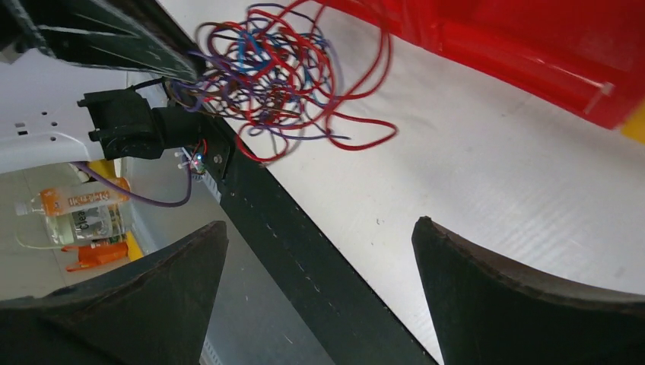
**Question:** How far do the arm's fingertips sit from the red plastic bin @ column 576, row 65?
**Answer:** ~14.9 cm

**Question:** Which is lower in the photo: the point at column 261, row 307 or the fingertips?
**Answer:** the point at column 261, row 307

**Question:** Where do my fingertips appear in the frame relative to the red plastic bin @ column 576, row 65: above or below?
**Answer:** below

